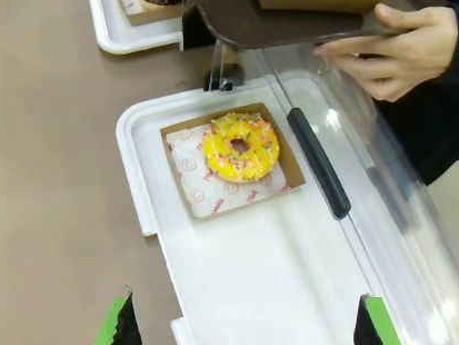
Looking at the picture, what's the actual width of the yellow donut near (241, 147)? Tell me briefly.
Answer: Around 9.1 centimeters, I'd say.
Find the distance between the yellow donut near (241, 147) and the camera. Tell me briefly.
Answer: Roughly 49.0 centimeters from the viewpoint.
